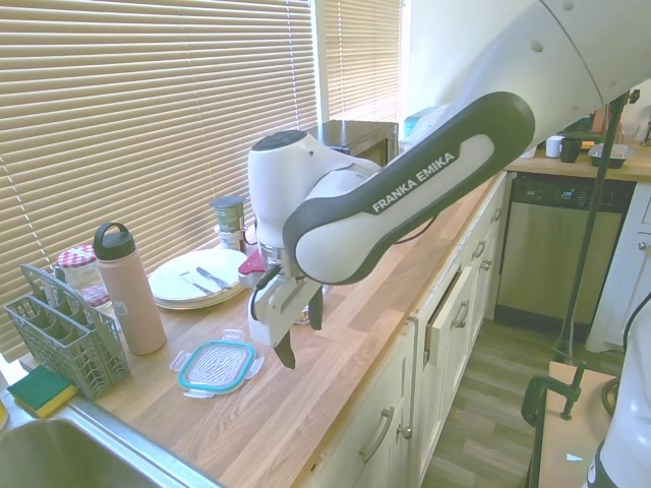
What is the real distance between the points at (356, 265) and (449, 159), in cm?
13.0
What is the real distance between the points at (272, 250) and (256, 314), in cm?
8.2
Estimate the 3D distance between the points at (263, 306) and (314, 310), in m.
0.177
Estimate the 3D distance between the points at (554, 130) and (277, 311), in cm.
36.3
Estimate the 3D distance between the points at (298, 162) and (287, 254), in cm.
12.1
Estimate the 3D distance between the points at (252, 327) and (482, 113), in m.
0.367
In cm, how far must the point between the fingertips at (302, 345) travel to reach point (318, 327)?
4.2
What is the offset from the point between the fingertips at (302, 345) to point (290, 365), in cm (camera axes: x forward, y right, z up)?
-4.0, -1.7, -2.1
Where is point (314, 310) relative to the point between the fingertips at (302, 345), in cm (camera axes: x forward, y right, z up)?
0.4, 2.0, 5.6
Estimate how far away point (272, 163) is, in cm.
45.1
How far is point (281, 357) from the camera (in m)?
0.615
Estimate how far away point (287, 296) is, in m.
0.542
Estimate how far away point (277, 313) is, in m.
0.519
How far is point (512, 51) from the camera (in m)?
0.328
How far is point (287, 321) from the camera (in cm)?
55.0
